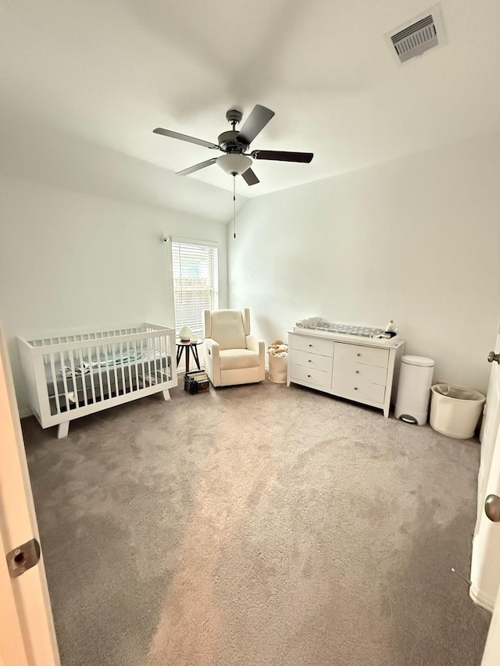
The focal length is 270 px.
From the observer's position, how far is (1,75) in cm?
173

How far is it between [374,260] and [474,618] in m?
2.92

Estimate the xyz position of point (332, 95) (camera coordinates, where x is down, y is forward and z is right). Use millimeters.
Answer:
(-1699, 1944, 590)

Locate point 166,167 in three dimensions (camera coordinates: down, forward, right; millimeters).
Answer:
(-1905, 3127, -966)

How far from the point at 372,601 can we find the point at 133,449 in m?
1.87

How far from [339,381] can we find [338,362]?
0.22 metres

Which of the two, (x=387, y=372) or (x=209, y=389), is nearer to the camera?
(x=387, y=372)

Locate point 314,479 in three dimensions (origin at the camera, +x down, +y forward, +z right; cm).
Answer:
(105, 194, 46)

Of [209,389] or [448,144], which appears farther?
[209,389]

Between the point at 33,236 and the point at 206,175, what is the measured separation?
6.59 feet

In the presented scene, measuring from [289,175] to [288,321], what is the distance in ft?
6.34

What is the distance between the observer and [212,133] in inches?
96.3

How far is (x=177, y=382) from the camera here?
11.6ft

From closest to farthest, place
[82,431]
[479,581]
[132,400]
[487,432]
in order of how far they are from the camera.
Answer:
[479,581] → [487,432] → [82,431] → [132,400]

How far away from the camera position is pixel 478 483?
185 centimetres

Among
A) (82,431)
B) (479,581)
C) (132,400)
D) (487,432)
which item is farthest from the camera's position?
(132,400)

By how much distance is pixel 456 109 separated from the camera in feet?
6.82

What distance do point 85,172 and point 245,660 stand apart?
151 inches

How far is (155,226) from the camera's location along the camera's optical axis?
3.76 meters

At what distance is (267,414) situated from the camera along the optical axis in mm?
2859

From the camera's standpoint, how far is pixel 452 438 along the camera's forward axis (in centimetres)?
246

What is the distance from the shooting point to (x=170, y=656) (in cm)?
102

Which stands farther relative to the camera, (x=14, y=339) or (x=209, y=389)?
(x=209, y=389)
